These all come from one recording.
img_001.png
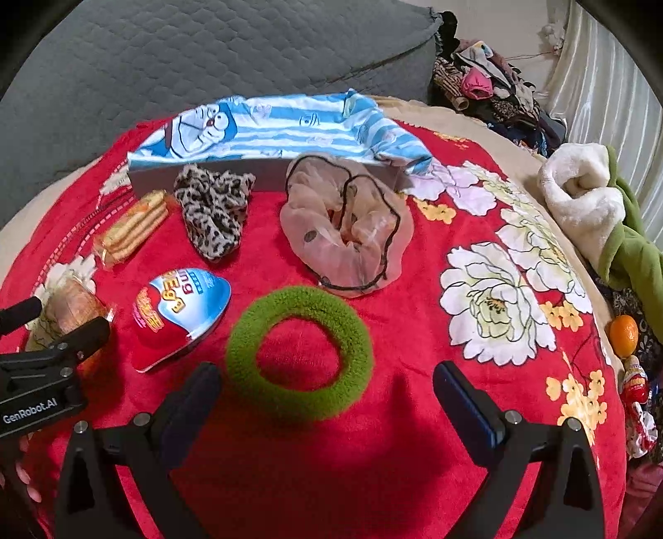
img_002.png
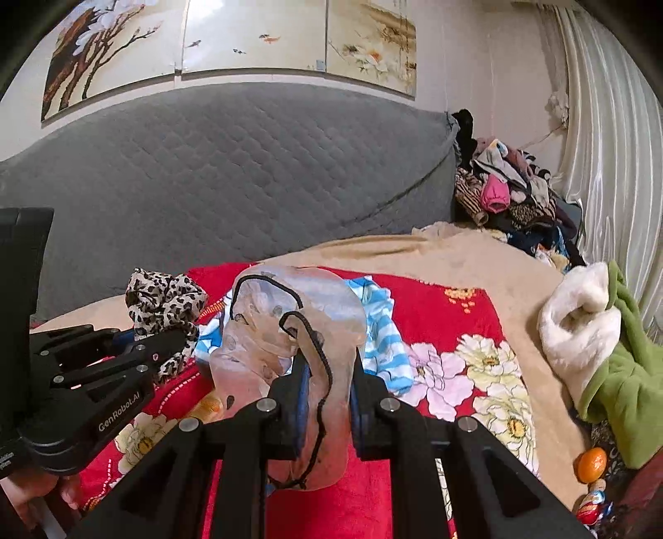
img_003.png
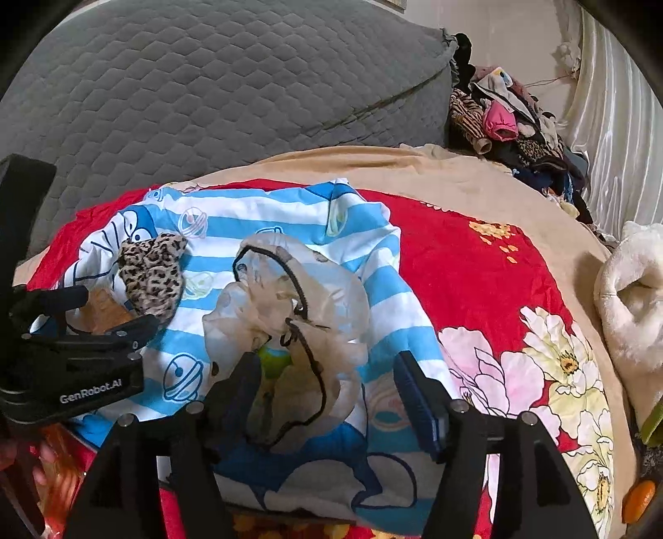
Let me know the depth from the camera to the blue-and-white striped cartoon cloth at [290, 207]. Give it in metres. about 0.23 m
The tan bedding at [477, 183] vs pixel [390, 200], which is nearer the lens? pixel [390, 200]
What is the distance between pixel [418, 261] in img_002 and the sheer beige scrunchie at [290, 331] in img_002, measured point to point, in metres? about 0.73 m
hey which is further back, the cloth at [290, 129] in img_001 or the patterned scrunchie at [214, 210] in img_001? the cloth
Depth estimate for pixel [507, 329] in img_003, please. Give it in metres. about 0.19 m
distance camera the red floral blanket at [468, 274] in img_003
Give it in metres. about 0.25 m
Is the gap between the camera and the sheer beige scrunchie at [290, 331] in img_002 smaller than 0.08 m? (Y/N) N
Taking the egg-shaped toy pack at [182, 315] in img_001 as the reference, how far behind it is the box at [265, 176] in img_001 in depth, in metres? about 0.11 m
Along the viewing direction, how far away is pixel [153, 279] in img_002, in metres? about 0.16 m
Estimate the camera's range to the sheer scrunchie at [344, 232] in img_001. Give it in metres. about 0.17 m
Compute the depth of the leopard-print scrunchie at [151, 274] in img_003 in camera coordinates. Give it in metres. about 0.17 m
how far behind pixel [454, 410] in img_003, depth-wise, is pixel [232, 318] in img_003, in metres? about 0.04 m
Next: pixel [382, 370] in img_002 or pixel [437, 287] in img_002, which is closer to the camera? pixel [382, 370] in img_002
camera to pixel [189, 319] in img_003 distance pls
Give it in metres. about 0.18 m
